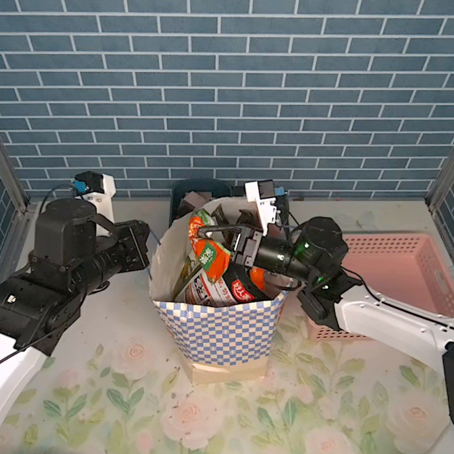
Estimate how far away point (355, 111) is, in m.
1.062
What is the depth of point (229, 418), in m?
0.854
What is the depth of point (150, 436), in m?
0.831
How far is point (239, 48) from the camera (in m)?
0.940
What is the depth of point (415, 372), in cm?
92.0
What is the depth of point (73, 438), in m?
0.828
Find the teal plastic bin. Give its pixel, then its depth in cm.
(198, 184), 120.9 cm
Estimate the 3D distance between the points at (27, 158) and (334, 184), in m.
0.851
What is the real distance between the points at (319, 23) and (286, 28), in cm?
6.8
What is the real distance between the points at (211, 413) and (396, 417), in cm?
36.6
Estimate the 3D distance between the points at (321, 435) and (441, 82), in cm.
82.8
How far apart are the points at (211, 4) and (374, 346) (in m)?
0.794
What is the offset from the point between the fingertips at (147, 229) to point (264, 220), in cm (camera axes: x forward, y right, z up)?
0.8, 18.7, 1.4
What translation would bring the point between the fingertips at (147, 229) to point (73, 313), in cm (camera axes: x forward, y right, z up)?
-19.9, -5.5, -10.1
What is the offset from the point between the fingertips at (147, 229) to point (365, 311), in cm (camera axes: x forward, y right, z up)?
-9.3, 31.5, -11.6
